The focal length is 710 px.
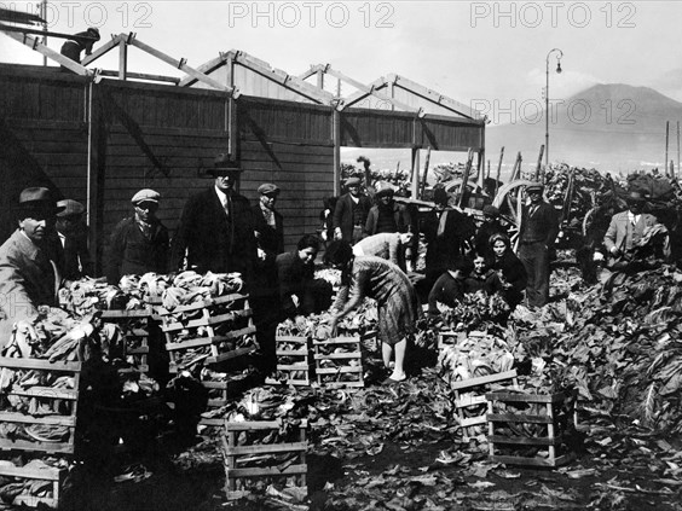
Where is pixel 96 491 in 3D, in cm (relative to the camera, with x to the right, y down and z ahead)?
(-178, 171, 519)

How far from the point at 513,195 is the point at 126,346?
13062 millimetres

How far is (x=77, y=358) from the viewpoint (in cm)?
512

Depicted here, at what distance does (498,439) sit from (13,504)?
3552mm

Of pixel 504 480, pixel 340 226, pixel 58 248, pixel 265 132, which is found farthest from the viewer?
pixel 265 132

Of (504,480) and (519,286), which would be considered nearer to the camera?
(504,480)

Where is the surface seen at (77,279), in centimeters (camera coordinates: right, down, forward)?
(-296, 27, 803)

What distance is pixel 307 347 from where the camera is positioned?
778 centimetres

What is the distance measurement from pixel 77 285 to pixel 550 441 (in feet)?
15.6

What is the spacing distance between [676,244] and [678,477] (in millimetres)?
5157

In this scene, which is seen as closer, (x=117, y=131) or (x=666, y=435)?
(x=666, y=435)

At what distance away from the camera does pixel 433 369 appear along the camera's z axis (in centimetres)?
865

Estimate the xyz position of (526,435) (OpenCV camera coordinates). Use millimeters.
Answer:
(1474, 1431, 5640)

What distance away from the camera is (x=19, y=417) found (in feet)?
16.2

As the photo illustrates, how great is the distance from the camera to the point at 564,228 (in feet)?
58.8

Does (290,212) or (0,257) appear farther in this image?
(290,212)

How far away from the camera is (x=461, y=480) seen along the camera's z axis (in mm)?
5375

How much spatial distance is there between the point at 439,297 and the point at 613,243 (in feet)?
8.55

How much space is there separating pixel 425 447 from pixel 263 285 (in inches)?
123

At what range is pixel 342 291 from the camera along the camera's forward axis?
8.06m

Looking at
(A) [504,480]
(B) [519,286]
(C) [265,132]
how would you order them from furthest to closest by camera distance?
1. (C) [265,132]
2. (B) [519,286]
3. (A) [504,480]

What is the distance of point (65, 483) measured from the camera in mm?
5119

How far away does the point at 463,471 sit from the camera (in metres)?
5.57
